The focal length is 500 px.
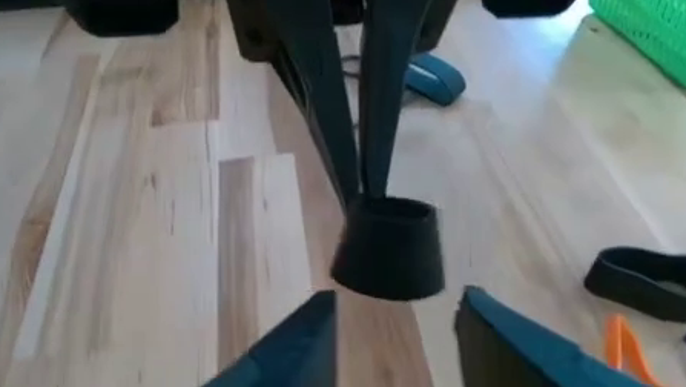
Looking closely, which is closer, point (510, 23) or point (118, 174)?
point (118, 174)

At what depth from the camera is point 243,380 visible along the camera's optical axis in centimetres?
6.4

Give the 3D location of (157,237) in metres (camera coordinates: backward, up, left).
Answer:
(-0.258, -0.023, 0.095)

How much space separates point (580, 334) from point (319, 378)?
0.589ft

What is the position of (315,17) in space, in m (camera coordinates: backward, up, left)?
(-0.145, 0.050, 0.008)

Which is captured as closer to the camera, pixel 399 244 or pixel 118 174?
pixel 399 244

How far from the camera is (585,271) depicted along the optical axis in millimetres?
237

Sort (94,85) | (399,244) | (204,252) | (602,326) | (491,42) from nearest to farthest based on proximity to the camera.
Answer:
(399,244), (602,326), (204,252), (94,85), (491,42)

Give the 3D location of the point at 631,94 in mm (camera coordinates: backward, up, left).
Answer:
(-337, 67, -196)

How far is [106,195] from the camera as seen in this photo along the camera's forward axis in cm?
28.0

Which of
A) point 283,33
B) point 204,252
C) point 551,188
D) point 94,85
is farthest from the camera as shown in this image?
point 94,85

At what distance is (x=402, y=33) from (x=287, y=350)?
0.348ft

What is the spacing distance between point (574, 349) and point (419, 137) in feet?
0.797

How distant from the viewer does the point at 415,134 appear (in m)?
0.312

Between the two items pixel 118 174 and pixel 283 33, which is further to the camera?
pixel 118 174

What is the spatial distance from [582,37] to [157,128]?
0.320m

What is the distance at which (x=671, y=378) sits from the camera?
0.199m

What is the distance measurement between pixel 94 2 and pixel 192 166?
0.131 meters

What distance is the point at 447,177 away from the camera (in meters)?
0.285

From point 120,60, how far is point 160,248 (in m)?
0.190

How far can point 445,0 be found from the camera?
16.1cm

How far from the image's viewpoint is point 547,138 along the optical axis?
30.6 cm

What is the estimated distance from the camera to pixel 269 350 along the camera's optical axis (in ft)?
0.237
